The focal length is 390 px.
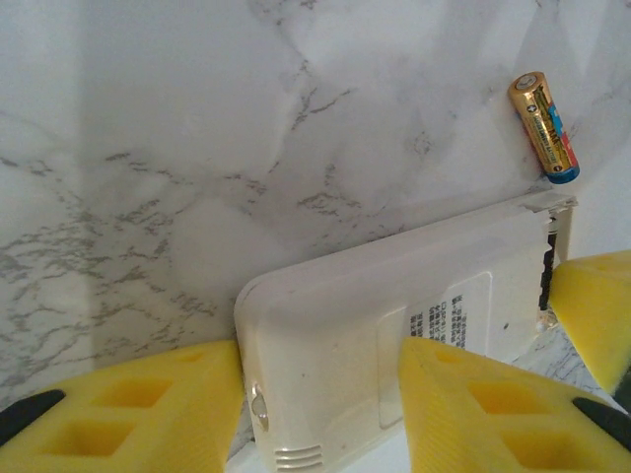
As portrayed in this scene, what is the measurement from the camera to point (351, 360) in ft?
0.28

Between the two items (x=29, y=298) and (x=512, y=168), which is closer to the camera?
(x=29, y=298)

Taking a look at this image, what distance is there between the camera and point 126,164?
70mm

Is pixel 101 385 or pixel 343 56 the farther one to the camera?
pixel 343 56

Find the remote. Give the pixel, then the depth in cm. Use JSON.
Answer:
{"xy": [394, 285], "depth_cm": 8.9}

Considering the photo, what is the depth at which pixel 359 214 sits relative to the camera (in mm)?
100

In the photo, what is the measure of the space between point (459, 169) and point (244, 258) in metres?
0.07

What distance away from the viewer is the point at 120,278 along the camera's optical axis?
7.4 cm

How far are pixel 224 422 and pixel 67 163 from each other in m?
0.06

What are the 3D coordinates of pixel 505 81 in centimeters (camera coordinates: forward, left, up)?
(11.8, -5.9, 4.8)

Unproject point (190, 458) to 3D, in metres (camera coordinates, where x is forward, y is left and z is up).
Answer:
(0.066, 0.021, -0.039)

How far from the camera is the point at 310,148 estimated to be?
3.50 inches

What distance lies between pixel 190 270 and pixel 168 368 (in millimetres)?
20

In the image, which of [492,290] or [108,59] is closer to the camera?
[108,59]

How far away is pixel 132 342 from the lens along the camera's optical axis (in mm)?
78

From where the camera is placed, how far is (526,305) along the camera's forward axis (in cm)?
12.0

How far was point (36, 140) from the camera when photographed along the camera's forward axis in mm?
63

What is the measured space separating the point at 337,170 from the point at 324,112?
0.01 m
